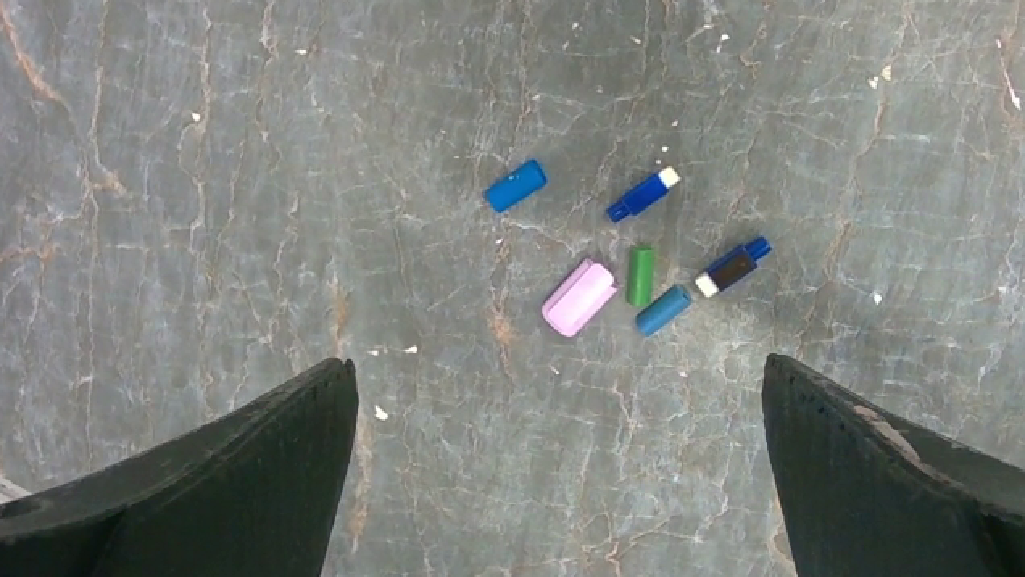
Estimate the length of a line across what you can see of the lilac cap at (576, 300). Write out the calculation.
Actual size ~ 4.2 cm
Edge pixels: (552, 326), (606, 269)
Size in pixels = sqrt((606 - 552)**2 + (326 - 269)**2) = 79 px
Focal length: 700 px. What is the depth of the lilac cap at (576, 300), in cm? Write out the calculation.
Depth = focal length * actual size / size in pixels = 700 * 4.2 / 79 = 37.2 cm
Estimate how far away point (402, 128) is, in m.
0.382
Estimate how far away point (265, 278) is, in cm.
41.8
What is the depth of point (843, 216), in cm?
34.8
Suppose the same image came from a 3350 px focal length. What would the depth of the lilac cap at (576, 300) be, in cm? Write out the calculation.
Depth = focal length * actual size / size in pixels = 3350 * 4.2 / 79 = 178.1 cm
